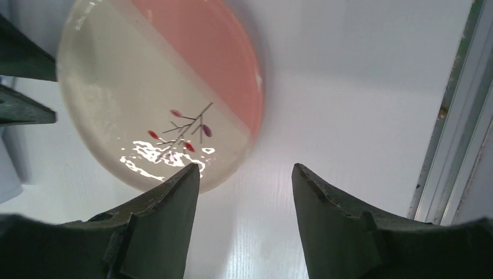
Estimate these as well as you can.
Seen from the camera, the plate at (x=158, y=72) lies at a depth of 235 mm.
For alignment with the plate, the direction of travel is left.
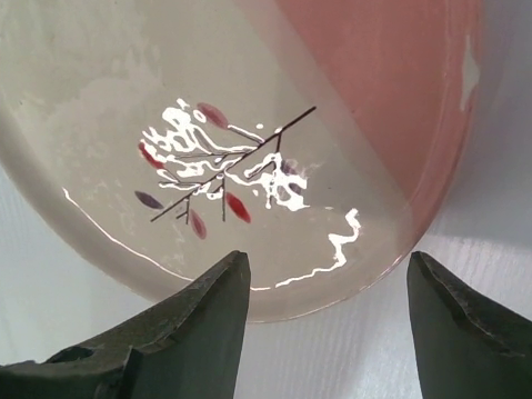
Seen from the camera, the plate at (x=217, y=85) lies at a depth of 162 mm.
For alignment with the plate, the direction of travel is left.
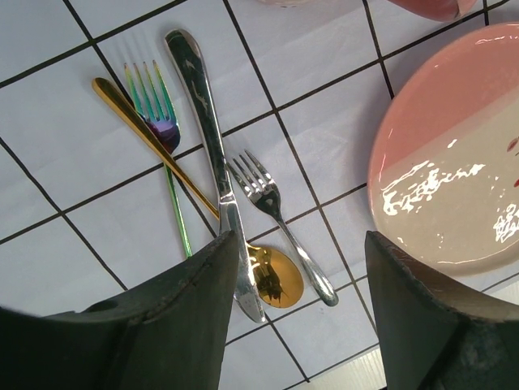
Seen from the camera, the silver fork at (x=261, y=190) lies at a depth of 259 mm.
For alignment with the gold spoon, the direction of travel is left.
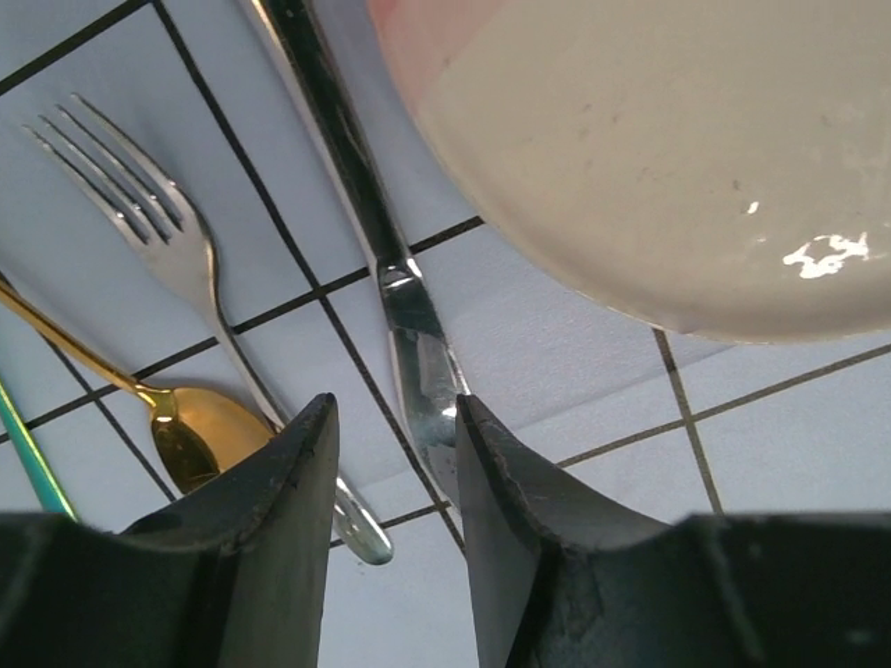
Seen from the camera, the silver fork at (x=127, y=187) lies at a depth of 158 mm.
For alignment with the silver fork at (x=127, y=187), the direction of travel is left.
